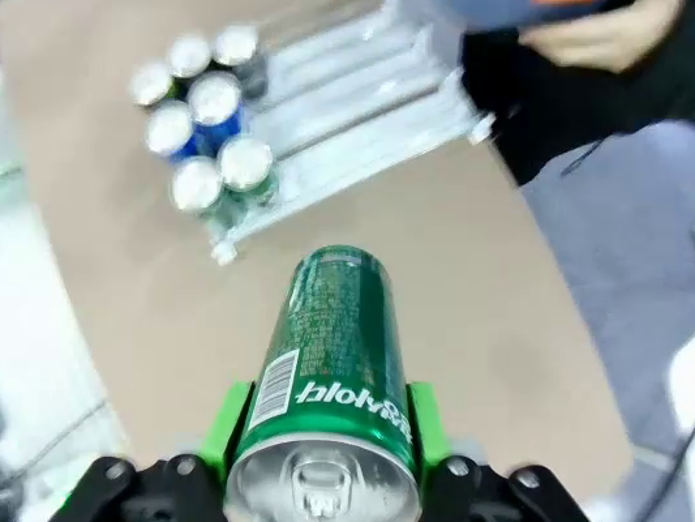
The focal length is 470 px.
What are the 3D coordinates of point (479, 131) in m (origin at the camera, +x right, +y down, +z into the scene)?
(0.172, -0.169, 0.579)

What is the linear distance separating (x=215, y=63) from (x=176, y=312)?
29.9 cm

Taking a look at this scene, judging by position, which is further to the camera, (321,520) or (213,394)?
(213,394)

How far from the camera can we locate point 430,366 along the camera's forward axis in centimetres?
54.7

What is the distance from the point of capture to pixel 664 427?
4.706ft

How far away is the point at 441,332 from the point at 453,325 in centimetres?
1.7

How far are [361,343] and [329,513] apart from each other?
4.8 cm

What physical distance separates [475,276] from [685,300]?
1506 mm

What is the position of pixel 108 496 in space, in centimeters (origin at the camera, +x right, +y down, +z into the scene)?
(-5.2, 5.2, 8.5)

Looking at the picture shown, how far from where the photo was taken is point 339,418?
0.099 meters

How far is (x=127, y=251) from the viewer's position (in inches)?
21.73

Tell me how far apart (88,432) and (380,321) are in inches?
27.53

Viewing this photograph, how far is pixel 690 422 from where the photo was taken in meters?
0.554

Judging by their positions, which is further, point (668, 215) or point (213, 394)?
point (668, 215)

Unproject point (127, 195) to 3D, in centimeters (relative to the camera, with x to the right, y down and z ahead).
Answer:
(-28.6, -8.8, 56.2)

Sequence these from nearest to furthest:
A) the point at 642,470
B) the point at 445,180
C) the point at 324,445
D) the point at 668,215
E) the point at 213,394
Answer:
the point at 324,445
the point at 213,394
the point at 445,180
the point at 642,470
the point at 668,215

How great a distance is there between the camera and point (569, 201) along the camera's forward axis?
60.28 inches

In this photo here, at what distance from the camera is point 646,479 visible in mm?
1417

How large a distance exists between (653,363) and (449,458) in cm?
180.4

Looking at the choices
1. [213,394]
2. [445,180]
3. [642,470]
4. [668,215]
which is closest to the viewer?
[213,394]

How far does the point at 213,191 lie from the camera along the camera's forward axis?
1.383 feet

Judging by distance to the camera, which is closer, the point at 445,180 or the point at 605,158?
the point at 445,180

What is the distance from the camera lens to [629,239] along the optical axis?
1522 millimetres
